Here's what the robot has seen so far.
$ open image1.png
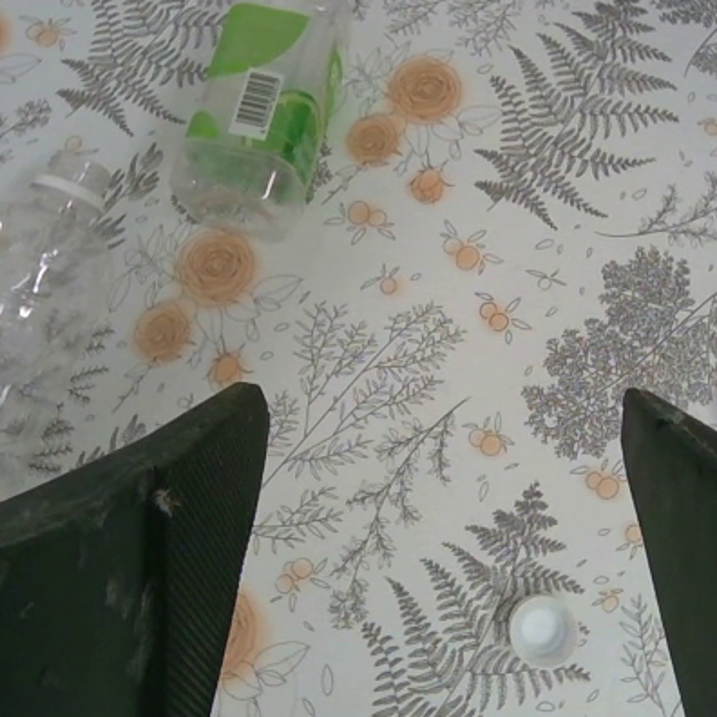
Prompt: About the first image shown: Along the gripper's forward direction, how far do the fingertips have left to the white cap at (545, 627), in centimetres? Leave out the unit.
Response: 1.7

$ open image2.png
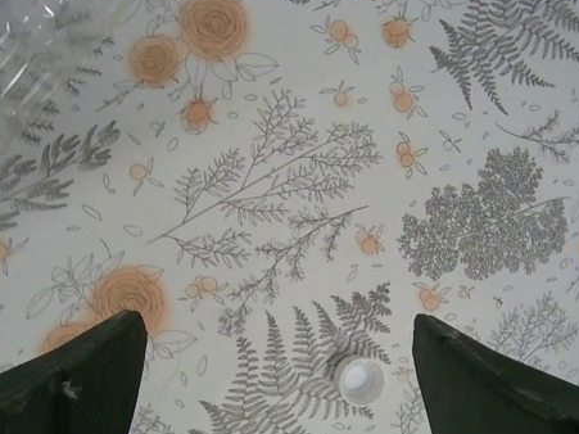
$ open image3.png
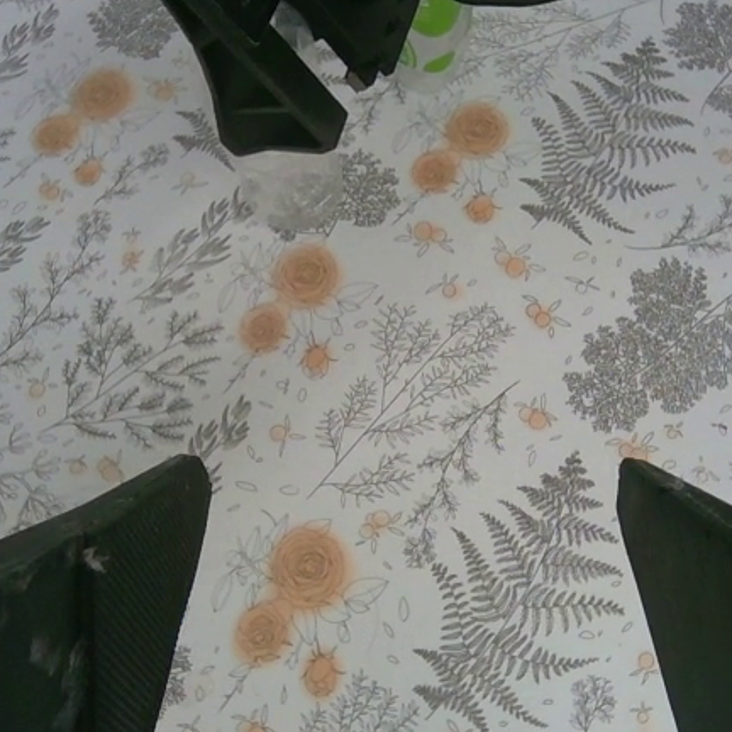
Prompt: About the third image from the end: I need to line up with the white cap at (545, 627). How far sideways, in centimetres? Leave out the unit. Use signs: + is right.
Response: 5.0

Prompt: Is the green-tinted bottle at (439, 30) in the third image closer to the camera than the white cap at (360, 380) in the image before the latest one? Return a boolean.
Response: False

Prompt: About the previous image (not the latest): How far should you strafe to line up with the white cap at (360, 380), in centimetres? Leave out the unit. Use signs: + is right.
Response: 5.4

